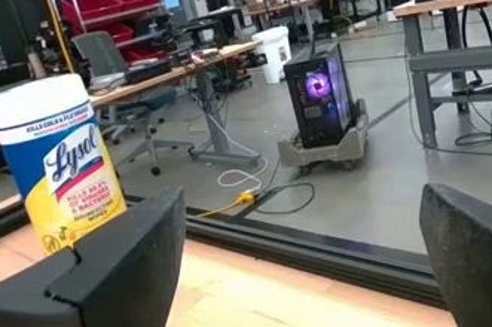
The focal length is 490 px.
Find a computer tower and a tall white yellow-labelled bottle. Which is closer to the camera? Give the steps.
Computer tower: pixel (317, 79), depth ≈ 250.7 cm
Tall white yellow-labelled bottle: pixel (42, 116), depth ≈ 50.4 cm
Comparison: 50.4 < 250.7
Closer: tall white yellow-labelled bottle
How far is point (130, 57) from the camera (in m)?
4.600
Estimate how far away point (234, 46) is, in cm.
293.4
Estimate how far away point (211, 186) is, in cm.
285.8
